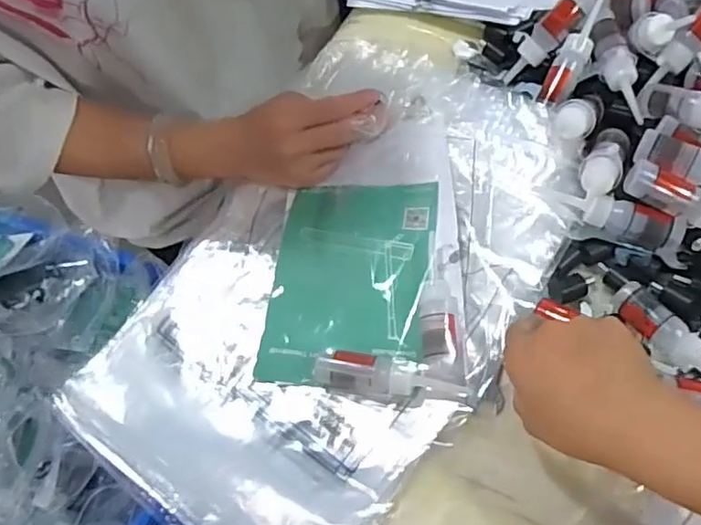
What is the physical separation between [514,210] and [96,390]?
34.7 centimetres

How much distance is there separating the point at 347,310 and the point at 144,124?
0.250 metres

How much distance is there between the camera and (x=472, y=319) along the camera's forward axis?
443 millimetres

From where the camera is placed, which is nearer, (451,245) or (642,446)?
(642,446)

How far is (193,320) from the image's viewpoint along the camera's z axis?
0.482 m

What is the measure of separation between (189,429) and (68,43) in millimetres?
339

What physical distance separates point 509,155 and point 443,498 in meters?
0.268

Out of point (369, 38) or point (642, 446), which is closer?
point (642, 446)

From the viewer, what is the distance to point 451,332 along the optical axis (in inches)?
16.77

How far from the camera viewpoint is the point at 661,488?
27.2 cm

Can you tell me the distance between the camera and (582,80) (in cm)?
50.4

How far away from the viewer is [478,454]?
0.413 metres

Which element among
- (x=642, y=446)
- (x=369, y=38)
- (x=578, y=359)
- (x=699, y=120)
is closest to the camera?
(x=642, y=446)

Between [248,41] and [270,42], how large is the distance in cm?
3.2

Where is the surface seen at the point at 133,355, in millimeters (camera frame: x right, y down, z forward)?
(-166, 73, 477)

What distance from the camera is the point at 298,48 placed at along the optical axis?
0.729 metres

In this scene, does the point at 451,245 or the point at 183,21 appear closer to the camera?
the point at 451,245

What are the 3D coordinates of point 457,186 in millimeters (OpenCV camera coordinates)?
(86, -60, 480)

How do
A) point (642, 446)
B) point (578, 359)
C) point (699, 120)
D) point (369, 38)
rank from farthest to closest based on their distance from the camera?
point (369, 38) > point (699, 120) > point (578, 359) > point (642, 446)

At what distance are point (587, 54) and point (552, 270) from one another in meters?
0.192

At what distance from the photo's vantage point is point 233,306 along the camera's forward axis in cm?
48.0

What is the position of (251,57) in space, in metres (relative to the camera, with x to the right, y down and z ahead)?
(-0.106, -0.224, 0.684)

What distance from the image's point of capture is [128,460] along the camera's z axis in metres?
0.440
